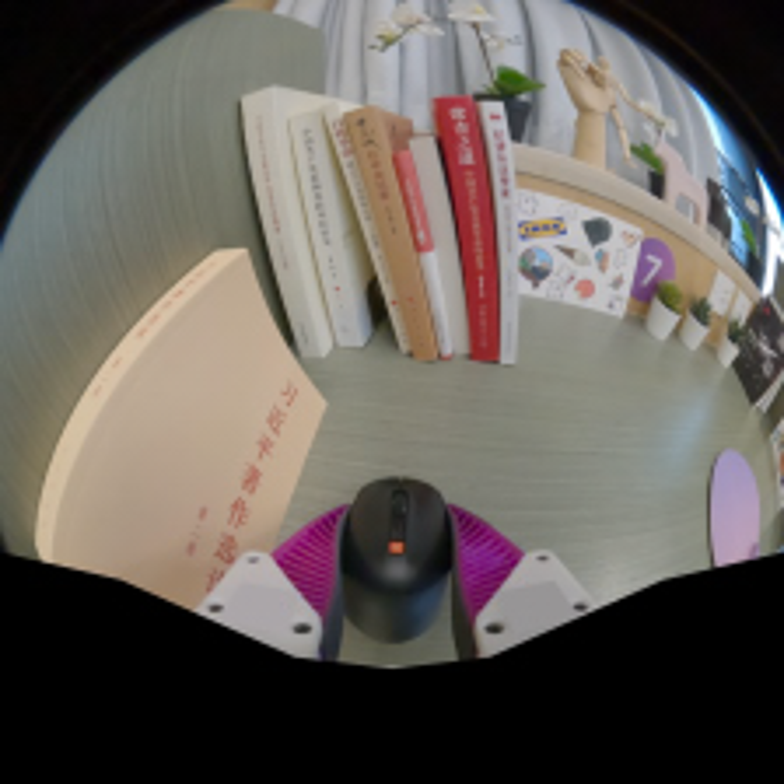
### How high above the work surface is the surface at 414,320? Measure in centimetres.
4.7 centimeters

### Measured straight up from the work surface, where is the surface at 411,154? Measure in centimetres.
19.0 centimeters

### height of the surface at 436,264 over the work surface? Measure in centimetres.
10.0 centimeters

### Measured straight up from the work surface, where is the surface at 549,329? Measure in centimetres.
0.0 centimeters

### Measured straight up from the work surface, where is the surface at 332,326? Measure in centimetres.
3.0 centimeters

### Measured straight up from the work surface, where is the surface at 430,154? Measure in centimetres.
19.1 centimeters

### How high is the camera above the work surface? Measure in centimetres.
20.5 centimeters

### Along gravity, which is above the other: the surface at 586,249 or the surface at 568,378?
The surface at 586,249

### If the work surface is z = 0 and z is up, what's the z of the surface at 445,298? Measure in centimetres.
6.8 centimeters

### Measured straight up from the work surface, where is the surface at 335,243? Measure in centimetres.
11.6 centimeters

